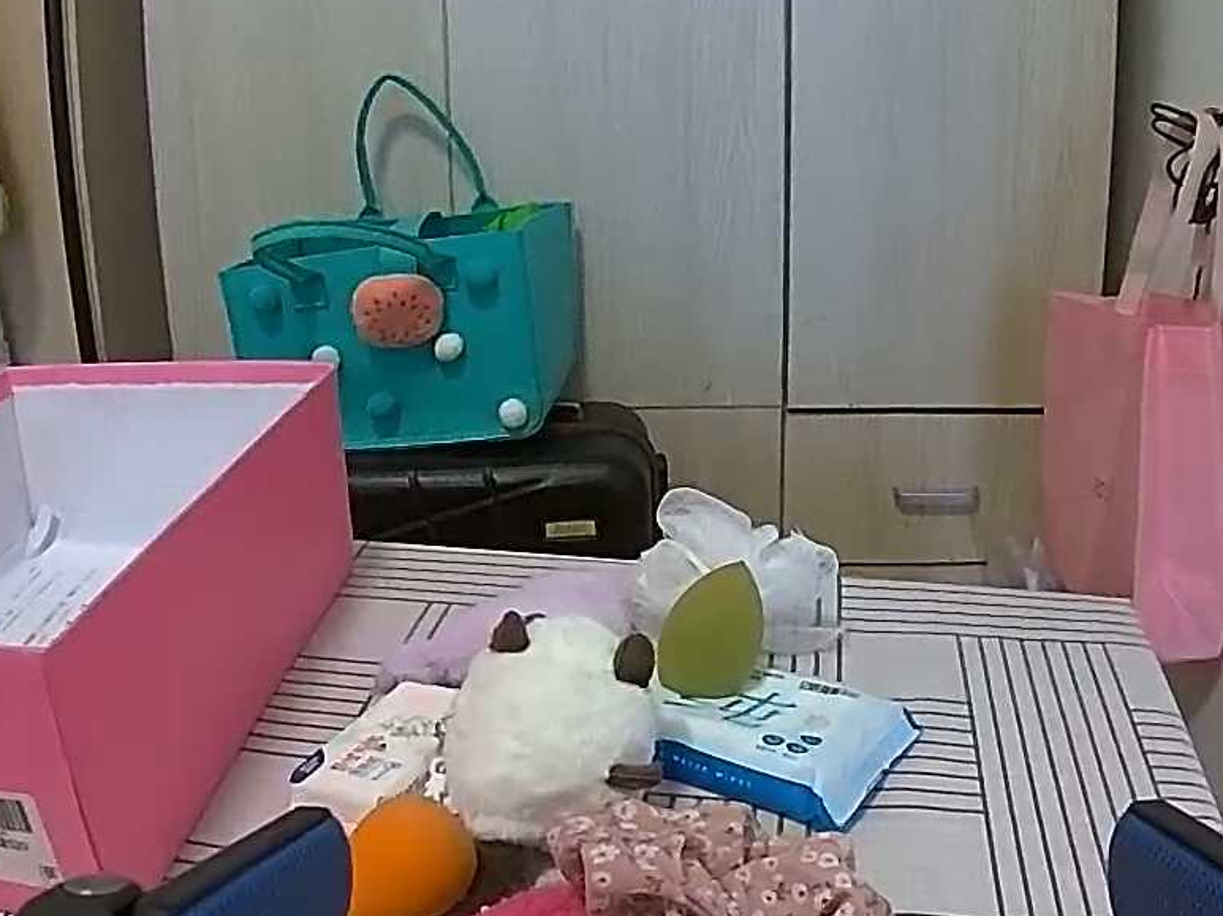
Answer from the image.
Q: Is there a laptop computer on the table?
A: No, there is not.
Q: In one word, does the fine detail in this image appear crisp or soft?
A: Soft
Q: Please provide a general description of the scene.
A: A table with a striped covering holds an open pink box and a cluster of small items, including a fluffy white plush, a pack of wipes, a green sponge, an orange rounded object and a floral fabric item. Behind the table, a teal bag rests on a black suitcase in front of pale wood-toned cabinets. A pink bag is visible at the right side.
